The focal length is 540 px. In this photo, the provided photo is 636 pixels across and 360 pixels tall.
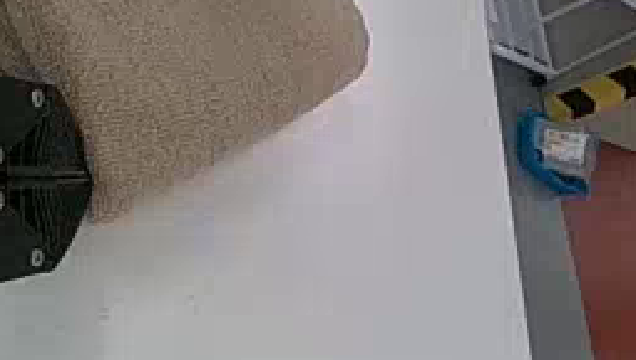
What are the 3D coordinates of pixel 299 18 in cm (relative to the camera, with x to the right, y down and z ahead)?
(-1.0, -7.9, 26.4)

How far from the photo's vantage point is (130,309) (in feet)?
0.725

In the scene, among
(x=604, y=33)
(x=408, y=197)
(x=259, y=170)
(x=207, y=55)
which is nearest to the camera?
(x=207, y=55)

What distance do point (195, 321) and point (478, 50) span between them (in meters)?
0.318

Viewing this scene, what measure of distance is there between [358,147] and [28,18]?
0.196 metres

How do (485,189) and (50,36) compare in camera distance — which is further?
(485,189)

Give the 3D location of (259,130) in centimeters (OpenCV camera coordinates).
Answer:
(-2.7, -2.3, 24.3)

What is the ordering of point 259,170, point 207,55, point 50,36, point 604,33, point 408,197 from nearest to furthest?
point 50,36 → point 207,55 → point 259,170 → point 408,197 → point 604,33

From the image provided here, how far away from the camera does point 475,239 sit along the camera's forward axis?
37.3 centimetres

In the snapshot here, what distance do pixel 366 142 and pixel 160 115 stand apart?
6.19 inches

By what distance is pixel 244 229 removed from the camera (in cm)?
26.7

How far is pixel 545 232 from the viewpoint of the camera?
1957 mm

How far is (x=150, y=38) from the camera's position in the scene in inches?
8.48

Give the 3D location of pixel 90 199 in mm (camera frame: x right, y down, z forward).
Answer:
(-85, 7, 195)

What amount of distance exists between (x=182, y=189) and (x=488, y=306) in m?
0.220

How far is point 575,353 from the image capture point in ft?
6.136

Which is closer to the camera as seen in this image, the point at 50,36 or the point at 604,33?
the point at 50,36

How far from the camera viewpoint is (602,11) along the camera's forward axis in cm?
203.3

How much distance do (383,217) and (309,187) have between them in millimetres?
55

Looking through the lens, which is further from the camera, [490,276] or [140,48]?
[490,276]

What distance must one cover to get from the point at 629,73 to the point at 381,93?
1.931 meters

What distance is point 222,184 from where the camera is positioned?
0.266m

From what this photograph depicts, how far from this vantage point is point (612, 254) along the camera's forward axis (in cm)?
222.3
